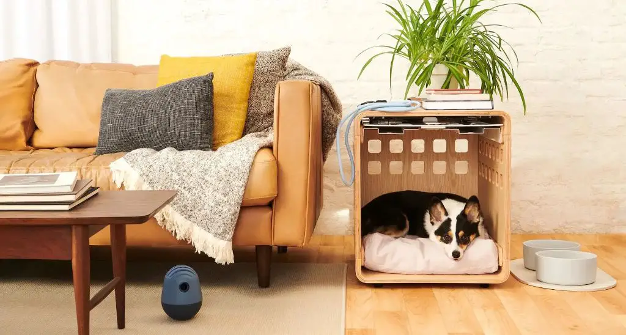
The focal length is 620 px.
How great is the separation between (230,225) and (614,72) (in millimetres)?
2040

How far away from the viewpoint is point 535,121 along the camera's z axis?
297cm

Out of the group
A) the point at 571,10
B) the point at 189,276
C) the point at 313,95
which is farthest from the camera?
the point at 571,10

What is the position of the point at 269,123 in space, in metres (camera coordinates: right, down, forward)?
(-0.17, -0.18, 2.48)

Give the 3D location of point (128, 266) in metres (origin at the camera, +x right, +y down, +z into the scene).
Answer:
(-0.70, 0.37, 2.36)

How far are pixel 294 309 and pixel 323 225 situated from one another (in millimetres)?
1185

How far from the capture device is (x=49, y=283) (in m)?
2.13

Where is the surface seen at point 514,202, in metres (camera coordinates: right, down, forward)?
(0.98, 0.17, 3.01)

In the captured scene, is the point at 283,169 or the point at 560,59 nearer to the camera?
the point at 283,169

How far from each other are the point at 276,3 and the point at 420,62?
3.16 feet

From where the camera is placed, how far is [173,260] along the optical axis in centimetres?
246

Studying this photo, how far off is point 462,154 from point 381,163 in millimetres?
332

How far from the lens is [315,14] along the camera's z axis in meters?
3.00

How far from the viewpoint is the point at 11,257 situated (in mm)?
1330

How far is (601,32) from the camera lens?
2918 millimetres

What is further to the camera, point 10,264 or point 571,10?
point 571,10

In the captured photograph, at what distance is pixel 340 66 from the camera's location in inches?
118

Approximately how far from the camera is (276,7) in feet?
9.88

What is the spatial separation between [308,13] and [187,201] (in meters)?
1.40

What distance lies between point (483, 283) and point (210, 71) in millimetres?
1280

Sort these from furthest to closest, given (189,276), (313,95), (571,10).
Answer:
(571,10), (313,95), (189,276)

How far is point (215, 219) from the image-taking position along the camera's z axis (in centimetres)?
194

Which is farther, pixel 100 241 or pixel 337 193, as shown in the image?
pixel 337 193
